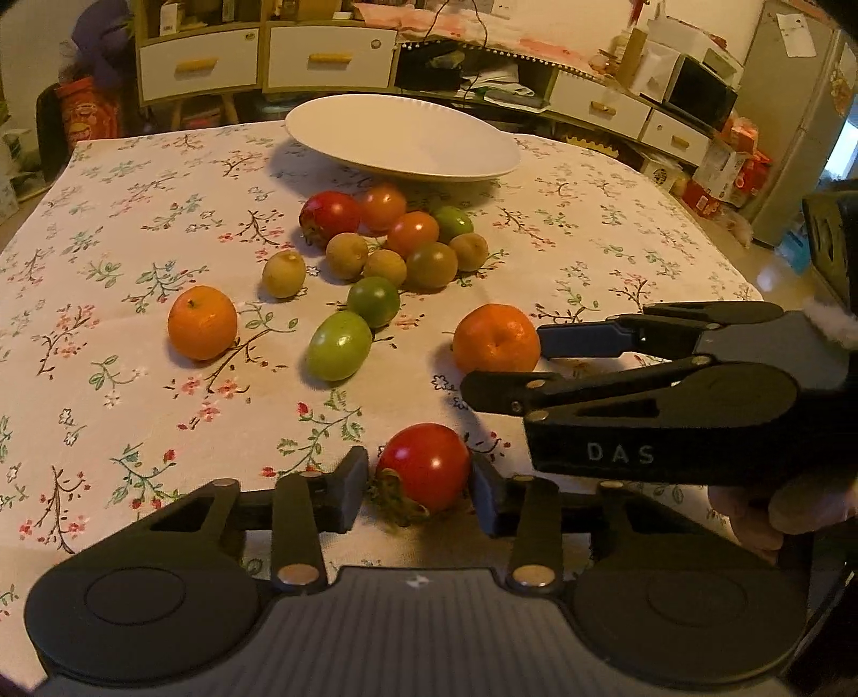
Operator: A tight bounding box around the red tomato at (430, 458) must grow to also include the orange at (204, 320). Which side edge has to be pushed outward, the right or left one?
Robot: Left
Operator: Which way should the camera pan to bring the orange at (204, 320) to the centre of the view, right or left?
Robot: Left
